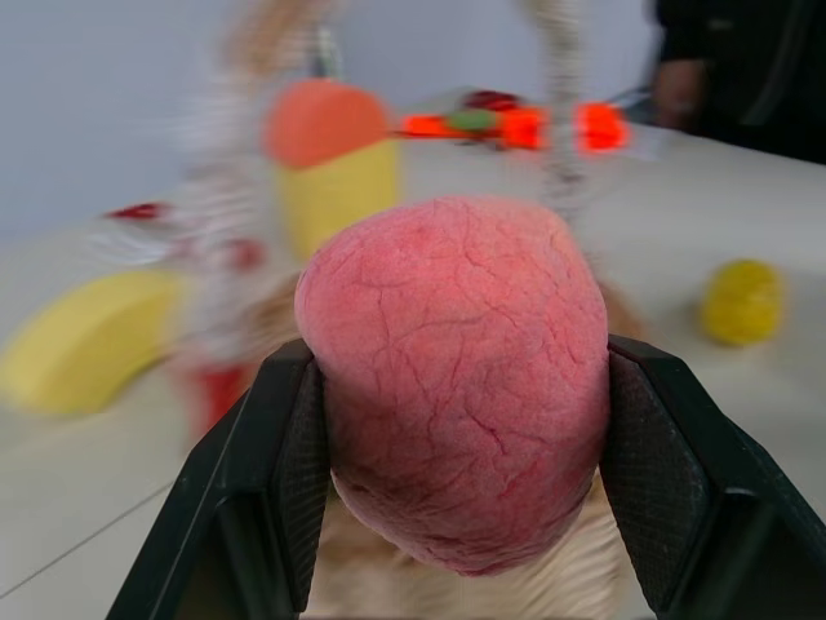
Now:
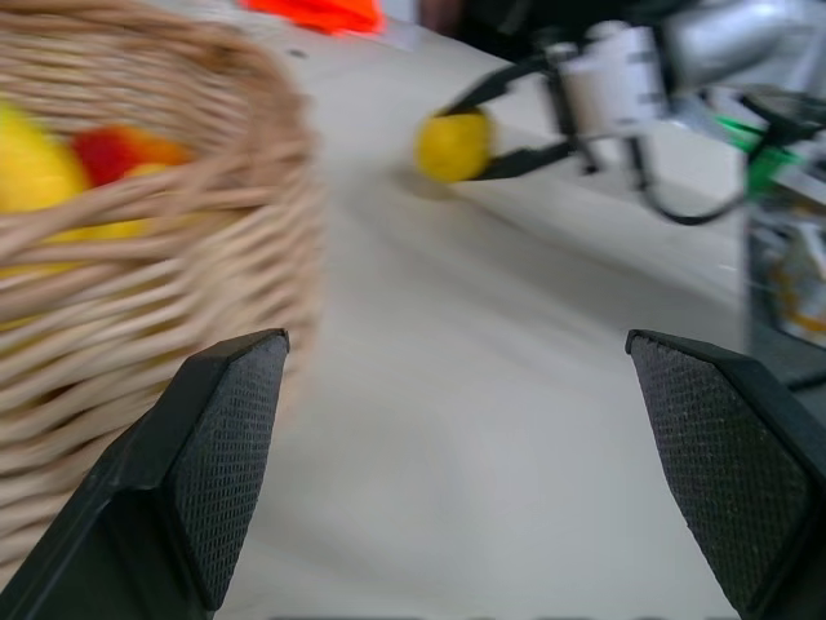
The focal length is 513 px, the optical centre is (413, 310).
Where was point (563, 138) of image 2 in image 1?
out of view
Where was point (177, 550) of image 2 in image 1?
on the gripper
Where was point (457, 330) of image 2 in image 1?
hidden
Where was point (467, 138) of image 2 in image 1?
[761, 288]
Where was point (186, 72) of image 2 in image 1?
hidden
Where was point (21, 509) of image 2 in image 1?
out of view
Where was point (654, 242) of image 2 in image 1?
out of view
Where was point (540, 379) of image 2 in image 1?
out of view
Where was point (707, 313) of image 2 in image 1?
out of view
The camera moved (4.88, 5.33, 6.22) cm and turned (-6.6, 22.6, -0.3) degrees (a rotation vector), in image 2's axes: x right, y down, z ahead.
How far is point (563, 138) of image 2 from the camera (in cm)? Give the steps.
In image 1: out of view, so can't triangulate
Depth ≈ 31.3 cm
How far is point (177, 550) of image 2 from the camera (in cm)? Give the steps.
In image 1: it moves with the camera, so can't triangulate
Depth ≈ 6.2 cm
